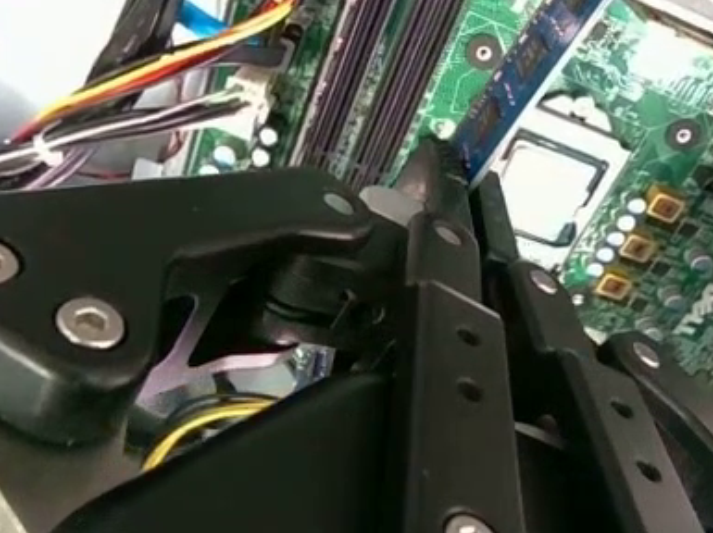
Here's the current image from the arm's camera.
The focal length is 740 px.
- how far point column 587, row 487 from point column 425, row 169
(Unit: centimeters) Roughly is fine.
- About 9 centimeters.
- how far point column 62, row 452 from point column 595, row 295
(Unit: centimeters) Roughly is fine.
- About 24 centimeters.
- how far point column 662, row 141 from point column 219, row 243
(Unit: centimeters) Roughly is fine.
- About 20 centimeters.
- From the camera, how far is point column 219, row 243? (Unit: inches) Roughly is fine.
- About 4 inches.
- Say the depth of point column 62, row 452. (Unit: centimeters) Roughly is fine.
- About 7 centimeters.
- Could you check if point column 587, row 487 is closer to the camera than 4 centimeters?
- No.
